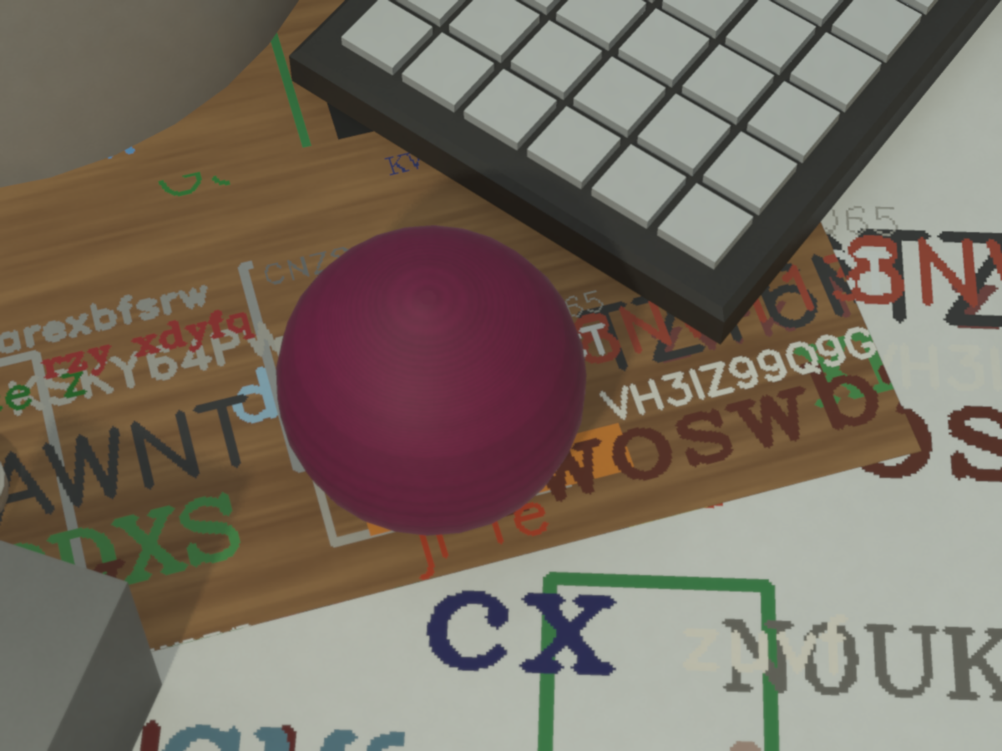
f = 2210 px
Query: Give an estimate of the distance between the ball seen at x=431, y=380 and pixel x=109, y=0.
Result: A string stretched from the ball seen at x=431, y=380 to pixel x=109, y=0 would measure 0.128 m.
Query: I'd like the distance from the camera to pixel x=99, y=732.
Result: The distance between the lens and pixel x=99, y=732 is 0.442 m.
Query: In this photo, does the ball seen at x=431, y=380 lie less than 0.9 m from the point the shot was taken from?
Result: Yes.
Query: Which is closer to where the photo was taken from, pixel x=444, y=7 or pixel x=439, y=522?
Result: For pixel x=444, y=7 versus pixel x=439, y=522, closer to the camera is pixel x=439, y=522.
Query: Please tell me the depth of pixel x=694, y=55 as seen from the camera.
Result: Pixel x=694, y=55 lies at roughly 0.542 m from the camera.
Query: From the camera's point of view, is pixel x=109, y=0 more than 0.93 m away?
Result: No.
